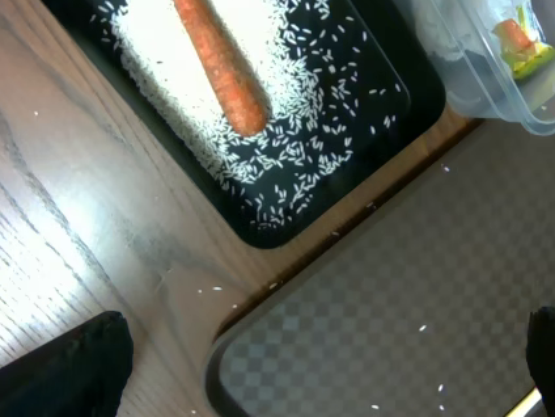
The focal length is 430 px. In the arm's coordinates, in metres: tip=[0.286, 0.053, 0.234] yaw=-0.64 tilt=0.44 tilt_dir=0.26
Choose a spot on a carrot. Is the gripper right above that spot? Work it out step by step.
Carrot: pixel (238, 93)
Going straight down, the gripper lands at: (236, 189)
Offset right in the image: about 0.001 m
Offset up in the image: about 0.069 m
Image right, in the arm's axes = (cos(yaw), sin(yaw)) = (cos(-0.64), sin(-0.64)) = (0.802, -0.597)
Image up, in the arm's axes = (-sin(yaw), cos(yaw)) = (0.597, 0.802)
Move = offset right * image right + offset up * image up = 0.001 * (0.802, -0.597) + 0.069 * (0.597, 0.802) = (0.042, 0.055) m
New position = tip + move = (0.286, 0.053) + (0.042, 0.055) = (0.328, 0.108) m
Length of the move = sqrt(0.042^2 + 0.055^2) = 0.069 m
Lined up (within 0.02 m)? 0.069 >= 0.02, so no
